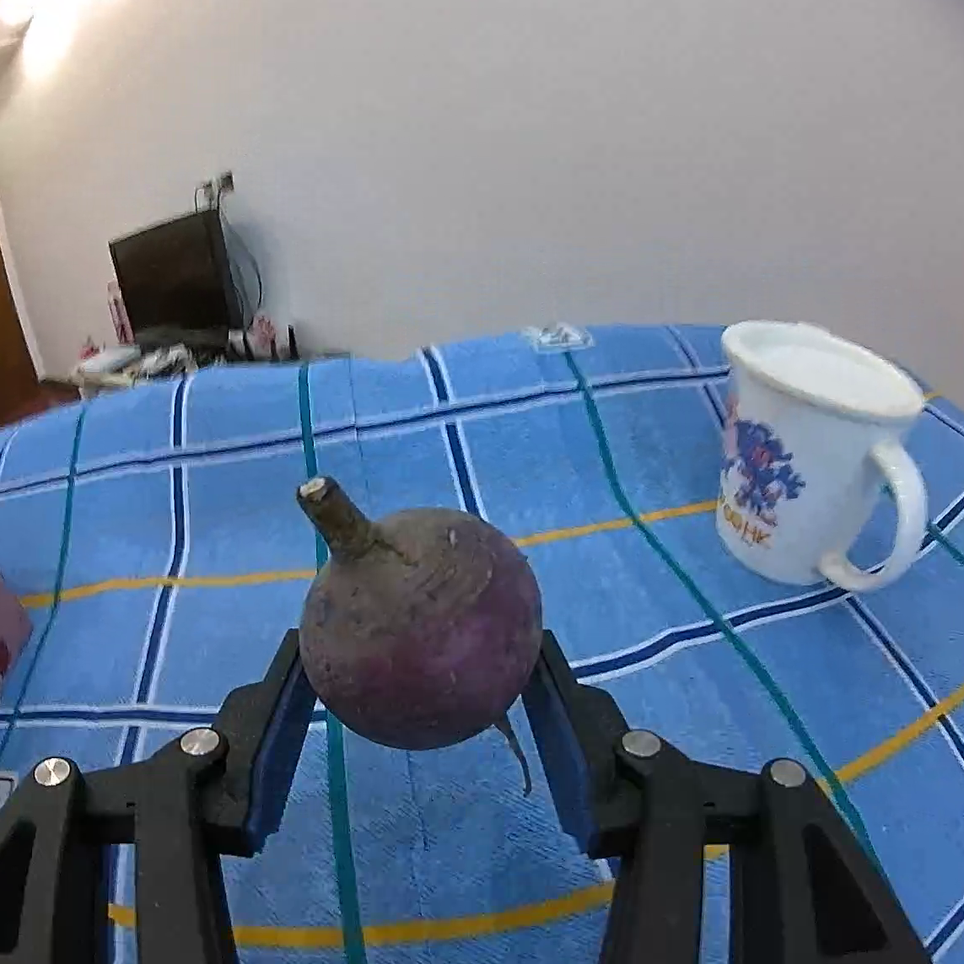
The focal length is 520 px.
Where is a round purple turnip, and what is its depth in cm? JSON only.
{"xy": [421, 614], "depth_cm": 8.5}
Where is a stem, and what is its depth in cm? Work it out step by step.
Location: (323, 500)
Endpoints: (313, 478), (363, 554)
Span in the image = sqrt((363 - 313)^2 + (554 - 478)^2) = 91 px
True span ≈ 1.6 cm
Depth = focal length * true span / span in the image = 520 * 1.6 / 91 = 9.1 cm
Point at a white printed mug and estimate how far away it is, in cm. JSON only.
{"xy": [820, 420], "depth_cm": 14.5}
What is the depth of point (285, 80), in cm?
109.9
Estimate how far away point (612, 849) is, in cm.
6.0
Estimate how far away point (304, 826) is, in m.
0.138
